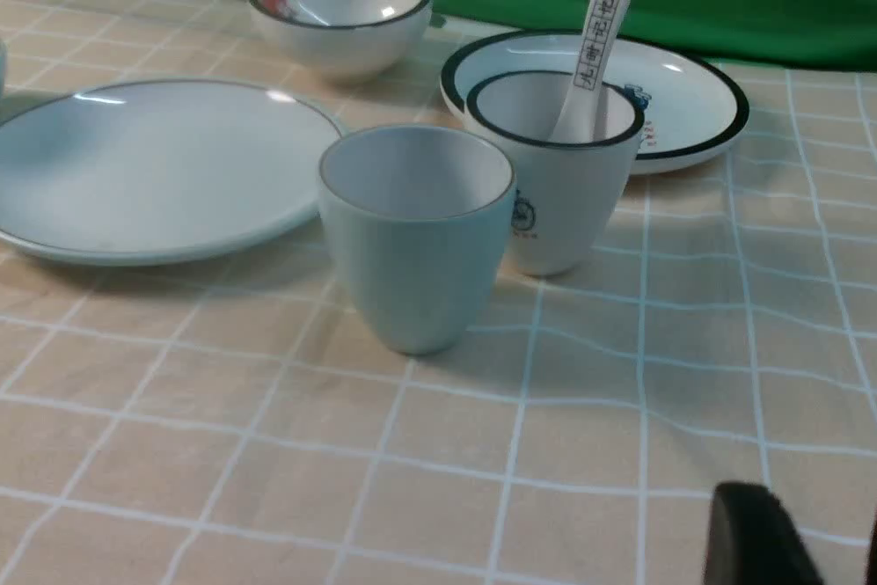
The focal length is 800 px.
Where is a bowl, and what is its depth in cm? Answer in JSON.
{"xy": [347, 38], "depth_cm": 46.7}
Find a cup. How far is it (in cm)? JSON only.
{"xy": [414, 179], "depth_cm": 33.1}
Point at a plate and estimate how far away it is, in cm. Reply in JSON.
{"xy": [149, 172], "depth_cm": 40.9}
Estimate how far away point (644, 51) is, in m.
0.56
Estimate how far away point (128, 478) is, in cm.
27.1
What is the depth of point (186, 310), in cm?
33.8
